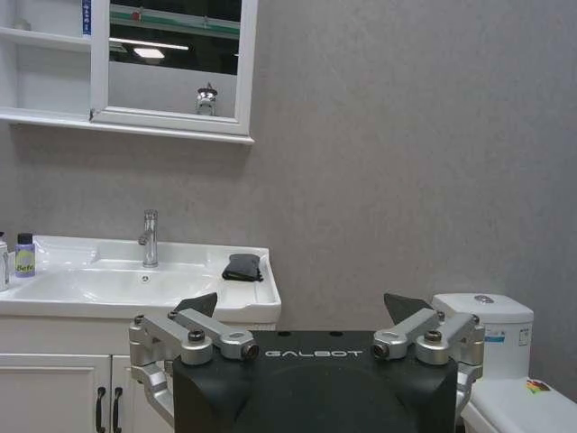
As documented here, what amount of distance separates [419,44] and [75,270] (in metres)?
1.360

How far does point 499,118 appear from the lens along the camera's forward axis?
1289mm

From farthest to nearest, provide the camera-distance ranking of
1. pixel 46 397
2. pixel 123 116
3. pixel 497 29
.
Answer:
1. pixel 497 29
2. pixel 123 116
3. pixel 46 397

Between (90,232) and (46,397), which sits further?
(90,232)

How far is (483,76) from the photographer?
4.118 ft

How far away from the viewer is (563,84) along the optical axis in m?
1.291

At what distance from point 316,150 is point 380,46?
41.4cm

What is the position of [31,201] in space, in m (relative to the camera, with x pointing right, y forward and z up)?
(-0.829, 1.143, 0.057)

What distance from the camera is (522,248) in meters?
1.389

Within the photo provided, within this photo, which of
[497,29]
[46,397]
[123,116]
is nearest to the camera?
[46,397]

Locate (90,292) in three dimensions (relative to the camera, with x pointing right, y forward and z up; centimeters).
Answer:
(-58.9, 106.7, -22.6)

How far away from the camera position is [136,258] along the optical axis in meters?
1.182

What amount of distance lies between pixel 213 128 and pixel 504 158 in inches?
42.67

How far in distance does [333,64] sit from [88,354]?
1.109 meters

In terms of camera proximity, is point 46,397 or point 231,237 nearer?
point 46,397

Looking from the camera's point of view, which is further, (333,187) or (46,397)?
(333,187)

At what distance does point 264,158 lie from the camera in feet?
3.987

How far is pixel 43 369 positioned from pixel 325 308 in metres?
0.894

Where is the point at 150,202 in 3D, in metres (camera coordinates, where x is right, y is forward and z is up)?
(-0.452, 1.191, 0.056)

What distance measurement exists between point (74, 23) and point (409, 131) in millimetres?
1152

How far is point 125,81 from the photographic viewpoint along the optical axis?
105.2 cm

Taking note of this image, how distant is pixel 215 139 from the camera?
1.081 metres

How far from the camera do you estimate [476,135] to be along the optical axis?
1292 millimetres
